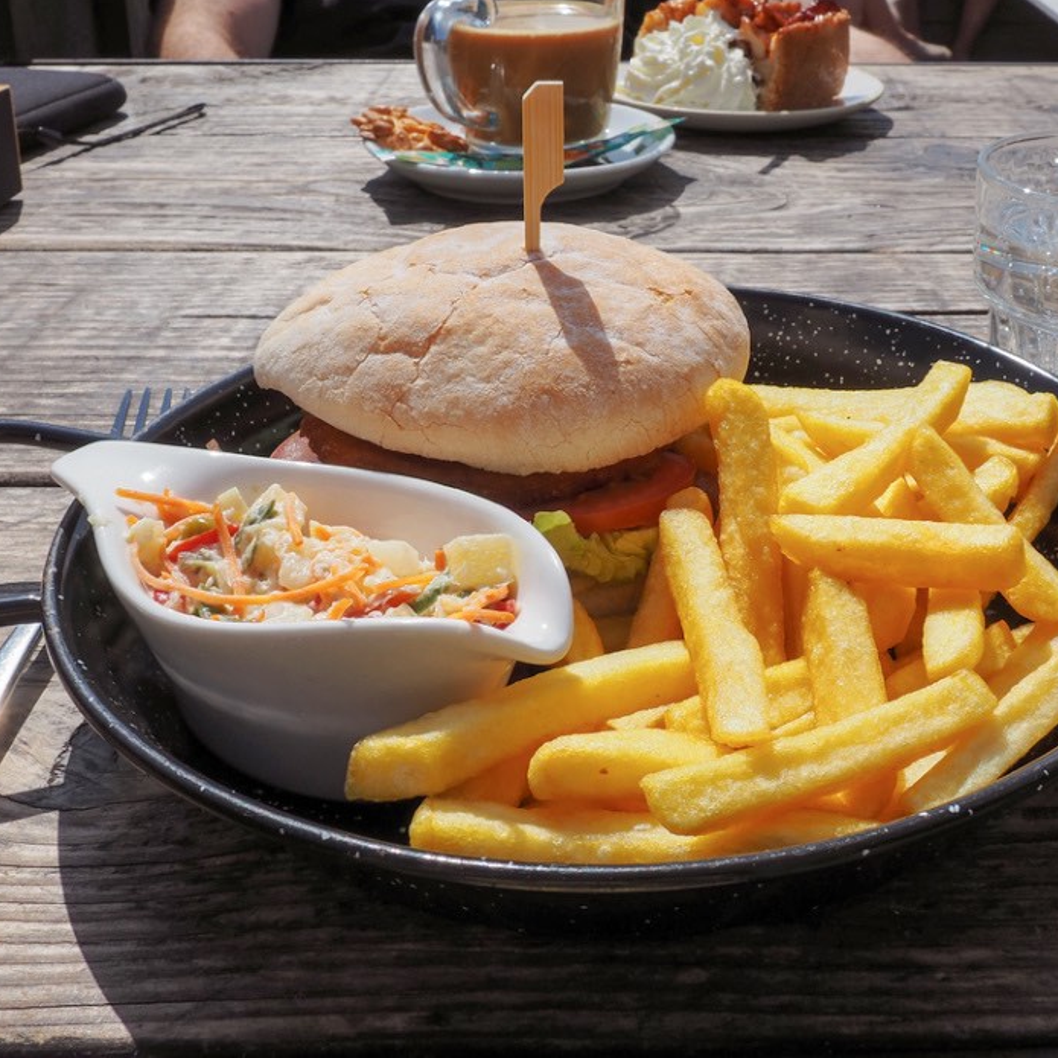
What's the camera depth reading for the french fry at (605, 831)? 39.9 centimetres
depth from camera for the white dessert plate at (510, 178) 79.7 centimetres
Can you tell how far the burger patty at (454, 472) is from the camera? 51.6 centimetres
Depth-wise, the white ceramic gravy boat at (318, 662) or the sesame-free ciabatta bun at (509, 347): which comes first? The white ceramic gravy boat
In three-dimensional space, how far apart are the white ceramic gravy boat at (318, 662) and the sesame-free ciabatta bun at (509, 347)? 11.6 centimetres
For this image, determine the depth of point (527, 717). 41.6 centimetres
Can you tell me whether point (600, 165) or point (457, 296) is closer to the camera? Point (457, 296)
